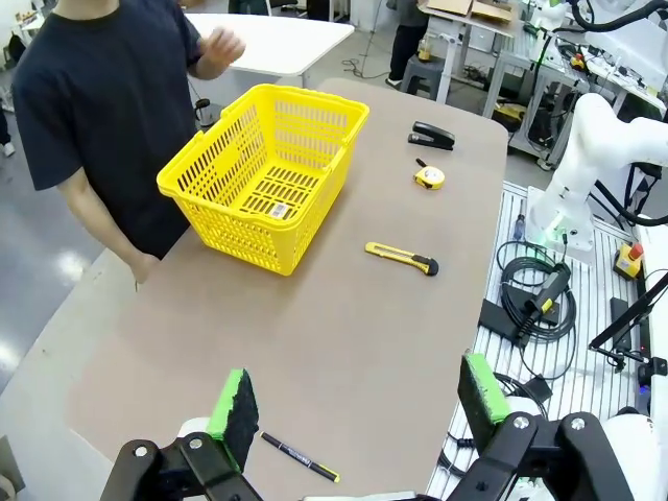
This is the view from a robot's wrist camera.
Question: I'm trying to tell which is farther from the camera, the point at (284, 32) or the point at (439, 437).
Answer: The point at (284, 32)

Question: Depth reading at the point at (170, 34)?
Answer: 62.4 centimetres

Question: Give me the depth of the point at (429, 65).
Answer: 234.3 centimetres

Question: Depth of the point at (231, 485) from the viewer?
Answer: 7.8 centimetres

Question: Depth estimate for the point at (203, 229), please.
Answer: 62.5 centimetres

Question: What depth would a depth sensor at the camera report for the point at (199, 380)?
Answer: 55.9 centimetres

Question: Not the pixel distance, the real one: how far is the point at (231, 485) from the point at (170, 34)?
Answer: 79.5 centimetres

